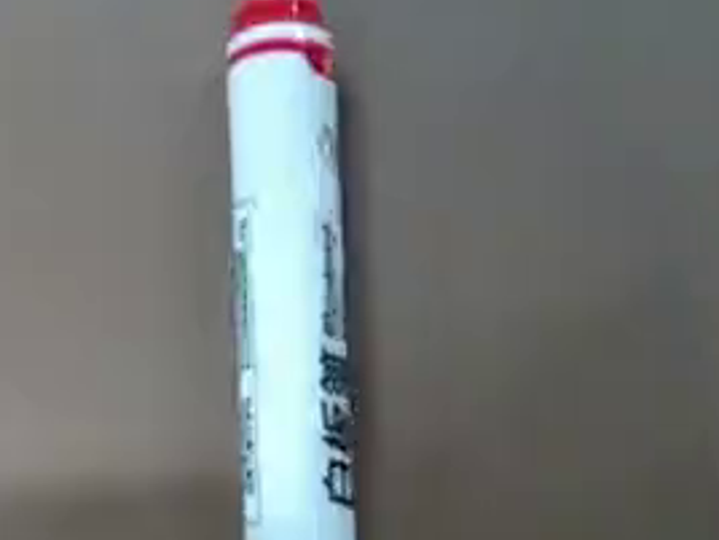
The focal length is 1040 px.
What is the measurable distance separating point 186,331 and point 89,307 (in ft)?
0.051

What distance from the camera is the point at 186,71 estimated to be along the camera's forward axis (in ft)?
0.526

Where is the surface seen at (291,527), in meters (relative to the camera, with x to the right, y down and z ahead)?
(-0.009, 0.034, 0.134)

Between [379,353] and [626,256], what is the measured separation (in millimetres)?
36

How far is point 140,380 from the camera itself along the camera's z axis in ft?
0.490

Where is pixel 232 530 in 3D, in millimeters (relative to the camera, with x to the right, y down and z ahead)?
(-18, 37, 143)

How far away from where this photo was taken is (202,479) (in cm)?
14.5

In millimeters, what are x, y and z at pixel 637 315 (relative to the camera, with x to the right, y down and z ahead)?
(37, 7, 147)

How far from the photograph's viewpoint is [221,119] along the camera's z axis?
0.158 m

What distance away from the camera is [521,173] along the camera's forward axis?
0.153 metres

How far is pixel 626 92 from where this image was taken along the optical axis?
0.509 feet

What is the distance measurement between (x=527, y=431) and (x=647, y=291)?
0.99 inches

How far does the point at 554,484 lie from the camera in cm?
14.3

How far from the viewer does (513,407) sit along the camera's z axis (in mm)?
145

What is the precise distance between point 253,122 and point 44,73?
3.9 centimetres

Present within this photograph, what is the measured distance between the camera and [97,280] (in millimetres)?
153

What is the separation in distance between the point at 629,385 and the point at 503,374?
1.7cm

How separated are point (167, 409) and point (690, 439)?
0.236 feet
